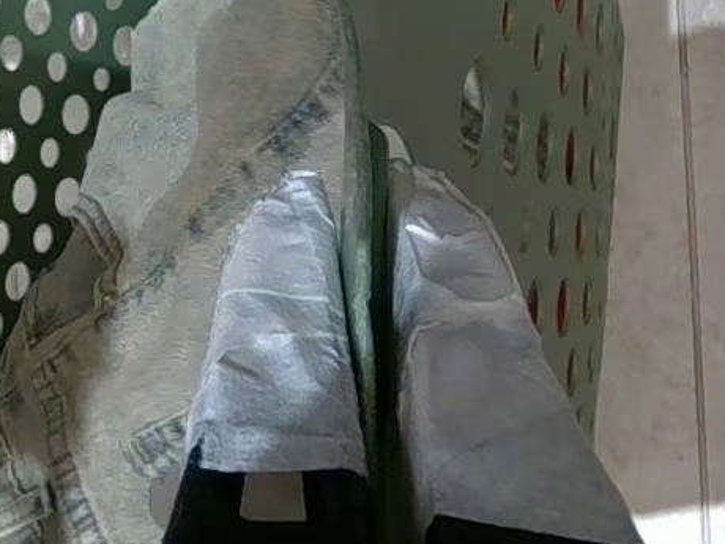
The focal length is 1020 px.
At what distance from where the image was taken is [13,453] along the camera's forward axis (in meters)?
0.34

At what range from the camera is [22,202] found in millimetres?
347

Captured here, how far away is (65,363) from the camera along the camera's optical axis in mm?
348

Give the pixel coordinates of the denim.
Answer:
(141, 301)

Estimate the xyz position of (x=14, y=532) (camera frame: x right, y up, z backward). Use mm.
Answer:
(-118, -88, -337)

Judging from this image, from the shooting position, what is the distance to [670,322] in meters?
0.52

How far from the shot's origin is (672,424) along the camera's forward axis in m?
0.52

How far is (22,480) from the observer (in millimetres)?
339

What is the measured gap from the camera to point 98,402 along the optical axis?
1.113 feet

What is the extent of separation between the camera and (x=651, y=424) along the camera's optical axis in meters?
0.52
